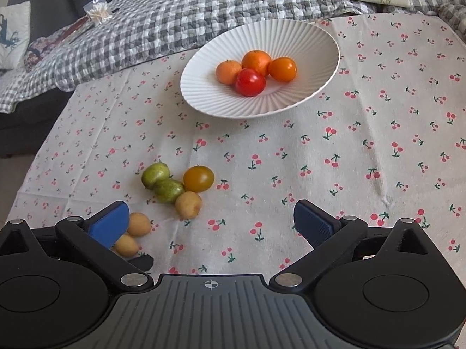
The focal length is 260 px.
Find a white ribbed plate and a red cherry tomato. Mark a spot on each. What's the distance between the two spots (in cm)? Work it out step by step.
White ribbed plate: pixel (312, 48), depth ≈ 32.6 cm
Red cherry tomato: pixel (249, 84), depth ≈ 31.9 cm
Gap across the image ≈ 10.7 cm
Depth gap = 32.6 − 31.9 = 0.7 cm
Distance = √(gap across the image² + depth gap²) = √(10.7² + 0.7²) = 10.7 cm
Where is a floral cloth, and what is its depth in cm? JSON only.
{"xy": [397, 140], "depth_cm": 22.6}
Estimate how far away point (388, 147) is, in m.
0.225
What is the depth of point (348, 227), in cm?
7.8
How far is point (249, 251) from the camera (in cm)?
21.8
